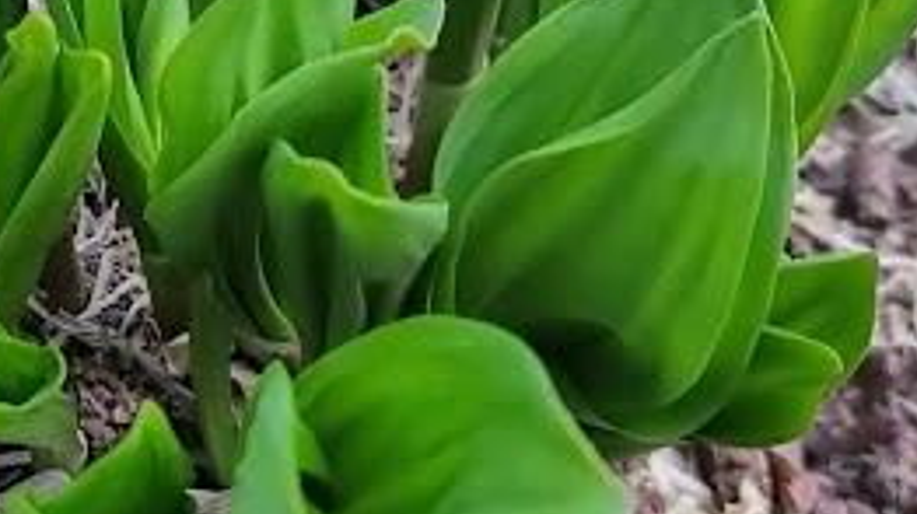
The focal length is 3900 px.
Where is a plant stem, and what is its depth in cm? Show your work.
Location: (215, 375)
Endpoints: (201, 277), (225, 484)
Size in pixels = sqrt((225 - 201)^2 + (484 - 277)^2) = 208 px
Actual size: about 4.3 cm
Depth = focal length * actual size / size in pixels = 3900 * 4.3 / 208 = 80.6 cm
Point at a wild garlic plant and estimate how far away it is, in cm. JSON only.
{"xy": [526, 138], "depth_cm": 76.7}
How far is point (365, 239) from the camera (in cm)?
73.3
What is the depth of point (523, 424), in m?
0.691
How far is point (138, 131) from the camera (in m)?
0.780
